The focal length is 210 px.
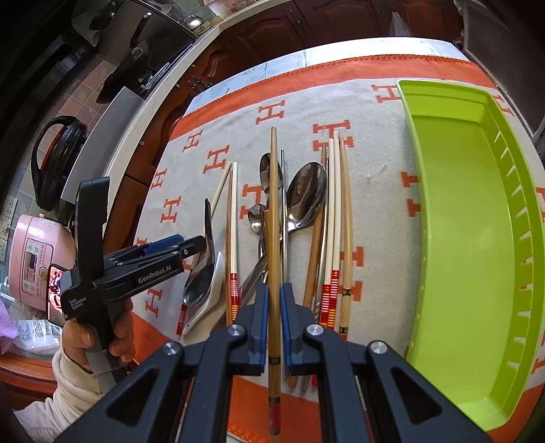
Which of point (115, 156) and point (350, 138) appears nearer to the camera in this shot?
point (350, 138)

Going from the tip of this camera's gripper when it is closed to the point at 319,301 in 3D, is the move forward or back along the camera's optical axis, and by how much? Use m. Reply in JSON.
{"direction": "forward", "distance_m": 0.034}

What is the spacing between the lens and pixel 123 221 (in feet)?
1.290

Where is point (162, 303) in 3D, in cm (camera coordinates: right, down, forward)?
(-16.3, 10.0, 26.4)

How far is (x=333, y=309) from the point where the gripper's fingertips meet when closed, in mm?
59

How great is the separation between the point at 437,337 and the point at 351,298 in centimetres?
8.3

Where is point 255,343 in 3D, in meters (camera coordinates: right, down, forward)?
(-0.007, 0.041, 0.071)

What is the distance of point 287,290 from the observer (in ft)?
0.360

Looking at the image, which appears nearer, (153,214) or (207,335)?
(207,335)

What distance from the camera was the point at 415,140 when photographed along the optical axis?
11.8 centimetres

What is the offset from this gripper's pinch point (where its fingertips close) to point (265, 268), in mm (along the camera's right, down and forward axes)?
(-9, -5, 66)

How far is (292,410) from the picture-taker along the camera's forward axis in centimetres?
14.2

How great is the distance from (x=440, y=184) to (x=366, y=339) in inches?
5.82

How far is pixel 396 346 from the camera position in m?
0.125

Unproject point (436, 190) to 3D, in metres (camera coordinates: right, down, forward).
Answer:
(0.144, -0.039, 0.139)

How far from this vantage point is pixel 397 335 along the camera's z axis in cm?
12.7

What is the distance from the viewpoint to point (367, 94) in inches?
7.94

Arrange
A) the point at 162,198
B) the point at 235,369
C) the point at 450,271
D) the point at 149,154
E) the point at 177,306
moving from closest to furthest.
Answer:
the point at 235,369
the point at 450,271
the point at 177,306
the point at 162,198
the point at 149,154

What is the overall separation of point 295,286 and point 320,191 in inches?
3.42

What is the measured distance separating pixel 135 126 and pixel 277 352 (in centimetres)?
54.2

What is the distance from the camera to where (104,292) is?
4.63 inches

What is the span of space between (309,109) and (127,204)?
0.435 metres

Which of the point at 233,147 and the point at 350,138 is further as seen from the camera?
the point at 233,147

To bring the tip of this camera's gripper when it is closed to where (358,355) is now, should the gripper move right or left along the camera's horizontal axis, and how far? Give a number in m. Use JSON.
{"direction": "right", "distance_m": 0.031}

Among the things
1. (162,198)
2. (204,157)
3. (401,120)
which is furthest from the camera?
(162,198)

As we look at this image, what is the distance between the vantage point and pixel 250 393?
0.543 feet

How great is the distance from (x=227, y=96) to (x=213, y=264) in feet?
1.131
